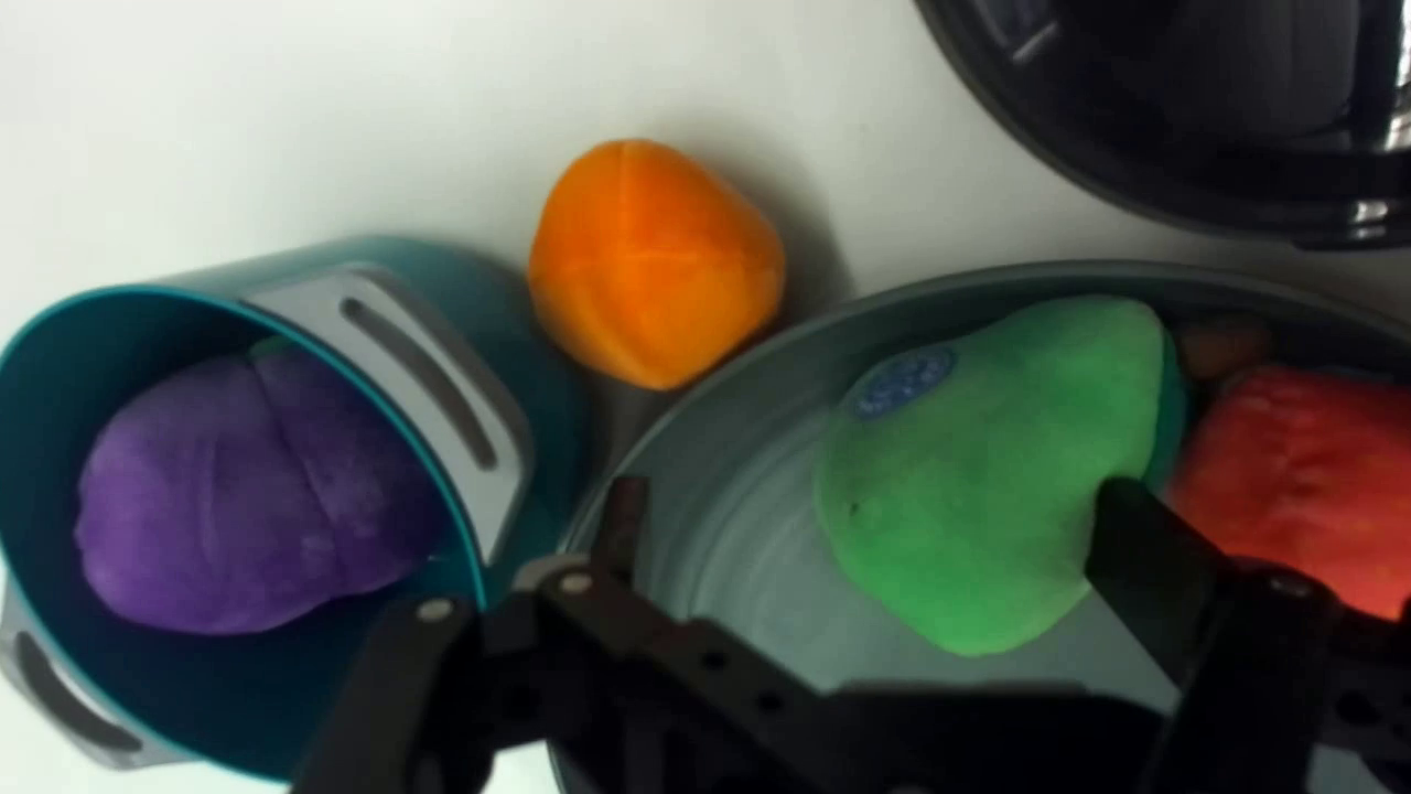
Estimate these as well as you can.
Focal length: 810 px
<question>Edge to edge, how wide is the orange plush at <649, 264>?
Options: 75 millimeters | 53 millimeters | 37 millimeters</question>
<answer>53 millimeters</answer>
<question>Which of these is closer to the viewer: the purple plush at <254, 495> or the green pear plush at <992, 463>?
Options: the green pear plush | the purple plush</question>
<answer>the green pear plush</answer>
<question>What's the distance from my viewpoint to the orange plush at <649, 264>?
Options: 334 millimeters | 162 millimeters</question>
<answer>162 millimeters</answer>
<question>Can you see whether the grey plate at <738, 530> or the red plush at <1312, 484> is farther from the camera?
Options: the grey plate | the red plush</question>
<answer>the grey plate</answer>
